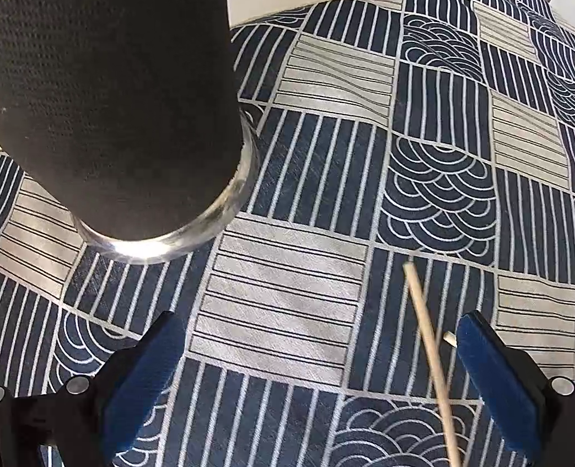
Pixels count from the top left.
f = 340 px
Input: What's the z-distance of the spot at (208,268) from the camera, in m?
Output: 0.162 metres
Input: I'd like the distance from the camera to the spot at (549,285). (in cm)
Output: 16.0 centimetres
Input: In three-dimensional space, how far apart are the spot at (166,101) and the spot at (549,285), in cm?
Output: 21.9 centimetres
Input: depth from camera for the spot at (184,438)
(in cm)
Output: 13.3 centimetres
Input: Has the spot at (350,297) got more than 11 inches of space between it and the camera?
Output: No
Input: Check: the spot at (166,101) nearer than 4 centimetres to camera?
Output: No
